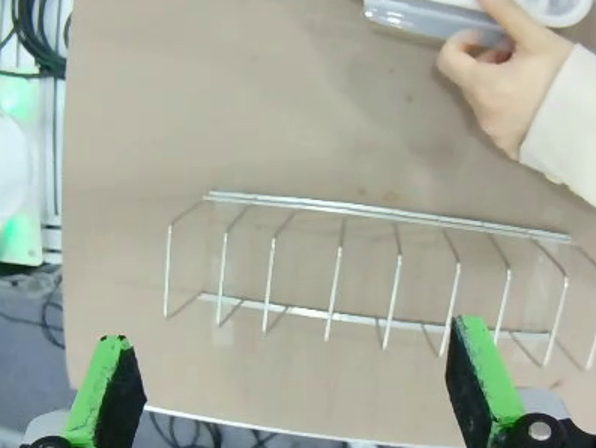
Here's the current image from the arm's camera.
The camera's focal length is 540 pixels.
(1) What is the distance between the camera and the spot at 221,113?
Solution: 42 cm
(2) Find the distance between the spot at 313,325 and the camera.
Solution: 45 cm
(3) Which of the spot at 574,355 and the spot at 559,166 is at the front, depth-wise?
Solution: the spot at 559,166
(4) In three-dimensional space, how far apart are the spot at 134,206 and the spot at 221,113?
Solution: 11 cm
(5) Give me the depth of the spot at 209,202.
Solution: 44 cm
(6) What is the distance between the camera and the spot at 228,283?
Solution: 45 cm
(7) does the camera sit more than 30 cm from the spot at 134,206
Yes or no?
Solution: yes
